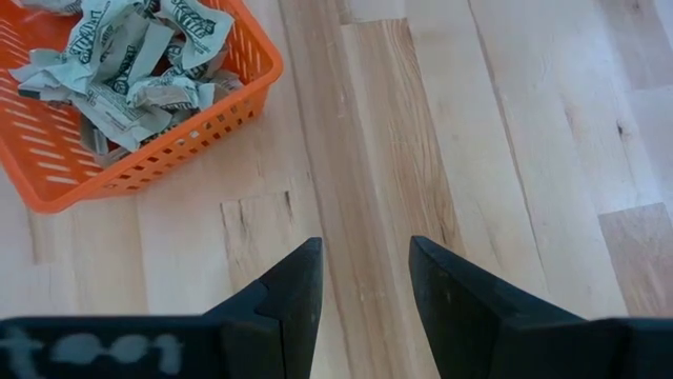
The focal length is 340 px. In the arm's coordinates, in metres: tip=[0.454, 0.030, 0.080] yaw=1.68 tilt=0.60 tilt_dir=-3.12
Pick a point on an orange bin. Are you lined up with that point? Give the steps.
Orange bin: at (57, 177)
Where the gripper would land, going straight down: (349, 264)
Error right in the image ≈ -0.128 m
Error up in the image ≈ 0.033 m
Image right, in the arm's axes = (cos(yaw), sin(yaw)) = (cos(1.68), sin(1.68)) = (-0.109, 0.994)
Image up, in the arm's axes = (-sin(yaw), cos(yaw)) = (-0.994, -0.109)
Move = error right * image right + error up * image up = -0.128 * (-0.109, 0.994) + 0.033 * (-0.994, -0.109) = (-0.019, -0.131) m
Target = tip + move = (0.454, 0.030) + (-0.019, -0.131) = (0.435, -0.101) m
Length of the move = sqrt((-0.019)^2 + (-0.131)^2) = 0.132 m
Lined up (within 0.02 m)? 0.132 >= 0.02, so no
